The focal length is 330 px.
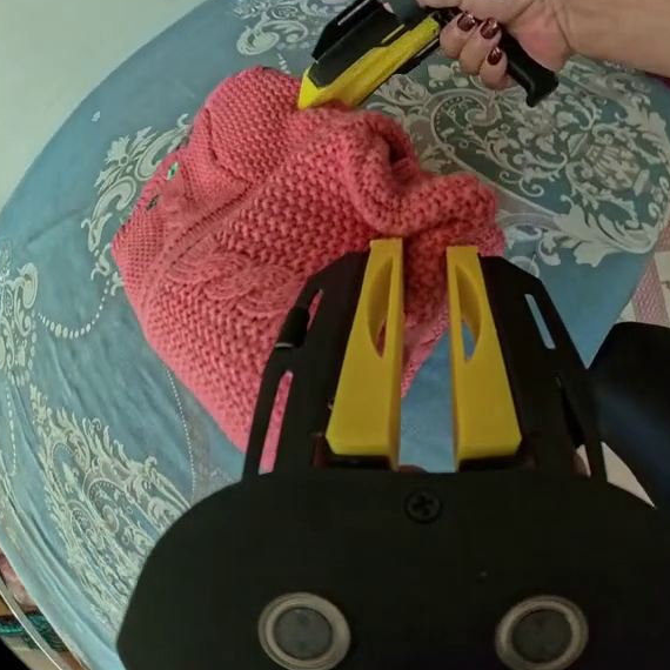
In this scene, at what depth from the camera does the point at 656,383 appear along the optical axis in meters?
0.210

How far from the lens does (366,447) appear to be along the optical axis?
0.069 m

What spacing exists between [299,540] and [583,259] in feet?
1.125

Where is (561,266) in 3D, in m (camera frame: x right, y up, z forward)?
(0.220, 0.060, 0.266)

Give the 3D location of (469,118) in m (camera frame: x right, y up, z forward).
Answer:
(0.154, 0.261, 0.315)

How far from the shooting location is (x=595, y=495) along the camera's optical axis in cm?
4.5

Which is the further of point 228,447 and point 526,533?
point 228,447

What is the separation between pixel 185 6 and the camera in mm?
506

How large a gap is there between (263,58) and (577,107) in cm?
50.5

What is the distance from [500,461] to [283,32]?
67.5cm

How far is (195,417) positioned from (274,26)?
0.643 meters

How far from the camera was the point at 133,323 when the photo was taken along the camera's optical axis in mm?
401

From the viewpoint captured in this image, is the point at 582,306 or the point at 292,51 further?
the point at 292,51

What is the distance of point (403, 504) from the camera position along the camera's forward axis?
0.179ft

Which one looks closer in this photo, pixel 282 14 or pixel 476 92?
pixel 476 92

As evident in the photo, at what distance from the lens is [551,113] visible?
0.931 ft

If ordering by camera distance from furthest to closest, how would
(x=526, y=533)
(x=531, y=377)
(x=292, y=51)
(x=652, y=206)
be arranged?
(x=292, y=51), (x=652, y=206), (x=531, y=377), (x=526, y=533)

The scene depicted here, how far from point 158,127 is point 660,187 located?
2.476ft

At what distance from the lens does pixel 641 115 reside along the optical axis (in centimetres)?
24.2

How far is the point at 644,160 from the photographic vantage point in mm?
240

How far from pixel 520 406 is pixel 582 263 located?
291 mm

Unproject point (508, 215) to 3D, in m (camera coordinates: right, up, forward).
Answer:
(0.176, 0.119, 0.288)

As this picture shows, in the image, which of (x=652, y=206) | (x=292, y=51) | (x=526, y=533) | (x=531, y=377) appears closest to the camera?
(x=526, y=533)
